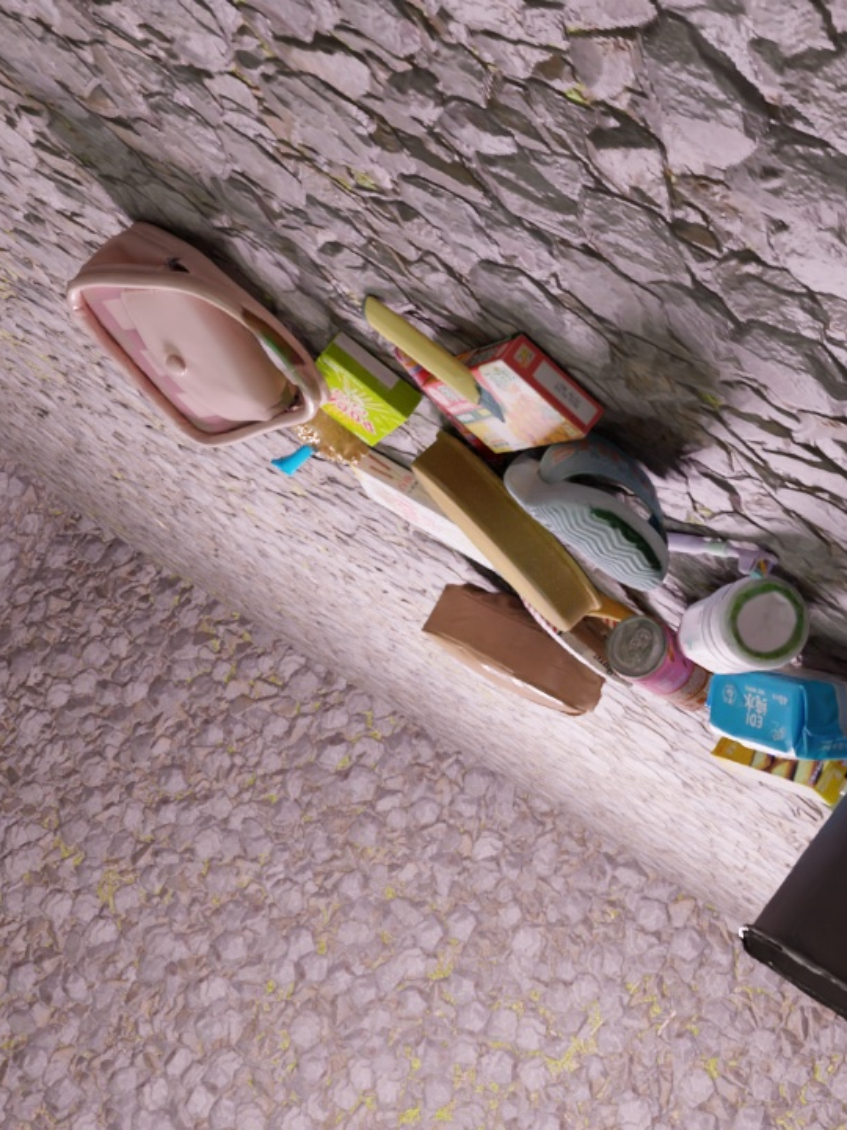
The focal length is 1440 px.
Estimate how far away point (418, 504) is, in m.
1.391
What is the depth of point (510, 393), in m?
0.980
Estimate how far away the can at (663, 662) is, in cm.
125.0
